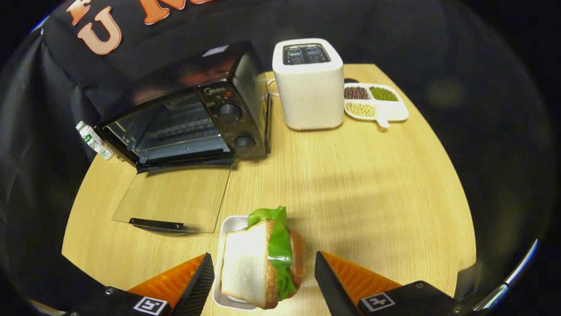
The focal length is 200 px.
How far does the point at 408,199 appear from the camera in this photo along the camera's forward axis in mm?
277

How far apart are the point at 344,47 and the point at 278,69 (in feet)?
1.419

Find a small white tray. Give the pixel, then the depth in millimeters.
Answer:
(236, 222), 268 millimeters

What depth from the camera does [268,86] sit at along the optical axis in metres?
0.544

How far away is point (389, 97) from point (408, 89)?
38.5 centimetres

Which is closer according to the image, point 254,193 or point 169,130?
point 254,193

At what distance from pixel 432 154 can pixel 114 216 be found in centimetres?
74.3

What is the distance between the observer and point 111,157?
1.677 feet

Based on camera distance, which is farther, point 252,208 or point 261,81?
point 261,81

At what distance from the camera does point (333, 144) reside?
375 millimetres

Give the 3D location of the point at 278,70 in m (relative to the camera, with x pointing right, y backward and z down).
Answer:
(0.000, -0.313, -0.172)

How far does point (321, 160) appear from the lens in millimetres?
358

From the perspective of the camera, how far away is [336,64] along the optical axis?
296 mm

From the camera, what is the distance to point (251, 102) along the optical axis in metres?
0.307

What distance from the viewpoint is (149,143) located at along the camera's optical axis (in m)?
0.407

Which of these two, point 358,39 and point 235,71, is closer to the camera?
point 235,71

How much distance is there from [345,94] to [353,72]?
16.2 cm

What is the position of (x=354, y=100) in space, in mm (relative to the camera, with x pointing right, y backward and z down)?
(173, -427, -154)
